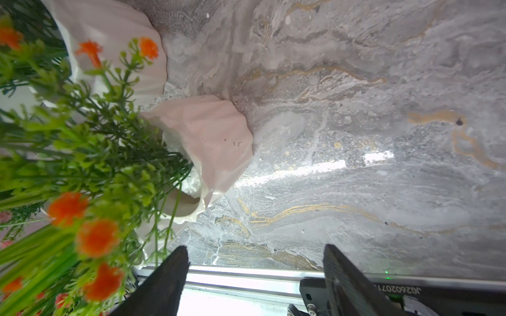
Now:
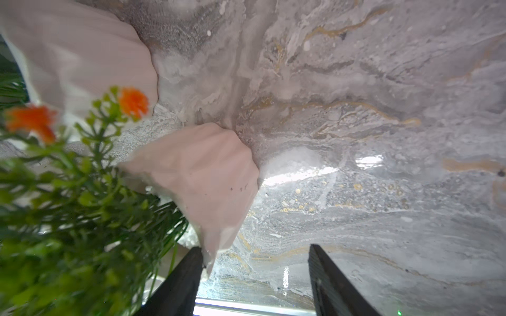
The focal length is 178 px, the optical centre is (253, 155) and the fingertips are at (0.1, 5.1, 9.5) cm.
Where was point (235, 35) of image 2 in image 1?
[229, 15]
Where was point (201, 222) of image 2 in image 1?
[198, 159]
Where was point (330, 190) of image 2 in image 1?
[314, 150]
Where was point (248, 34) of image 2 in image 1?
[239, 14]
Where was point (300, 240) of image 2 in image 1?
[291, 200]
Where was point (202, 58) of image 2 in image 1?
[203, 38]
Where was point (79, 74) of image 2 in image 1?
[106, 48]
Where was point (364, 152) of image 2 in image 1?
[341, 112]
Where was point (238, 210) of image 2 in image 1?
[232, 160]
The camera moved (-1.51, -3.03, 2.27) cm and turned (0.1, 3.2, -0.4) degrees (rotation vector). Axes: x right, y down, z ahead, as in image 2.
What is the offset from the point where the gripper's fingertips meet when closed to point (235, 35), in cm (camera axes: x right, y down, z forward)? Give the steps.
Same point in image 1: (229, 15)
Lens distortion: small, but non-square pixels can throw off triangulation
Estimated depth ≈ 12.6 cm
Right of the camera ≈ -1.3 cm
Down from the camera ≈ -7.9 cm
Offset = (right, down, depth) - fingertips = (-1.3, -7.9, 12.6) - (0.1, 5.1, 9.5) = (-1.4, -13.0, 3.1) cm
If I closed now, would that point be between the fingertips? no
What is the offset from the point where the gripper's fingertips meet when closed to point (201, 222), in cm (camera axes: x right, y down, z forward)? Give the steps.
Same point in image 1: (198, 159)
Lens distortion: small
Without the rotation = (198, 159) rotated by (-0.1, -3.2, 0.4) degrees = (187, 159)
Disparity in y = 159 - 222 = -63 px
Pixels from centre = 159 - 155 = 4 px
Depth = (focal length * move down - pixels from centre * move ahead) / disparity = (178 * (-3.03) - 4 * 2.27) / (-63) = (-539.34 - 9.08) / (-63) = -548.42 / (-63) = 8.7 cm
Right of the camera ≈ -2.5 cm
Down from the camera ≈ 3.1 cm
Offset = (right, down, depth) - fingertips = (-2.5, 3.1, 8.7) - (0.1, 5.1, 9.5) = (-2.6, -2.0, -0.8) cm
If I closed now, would that point be between the fingertips? no
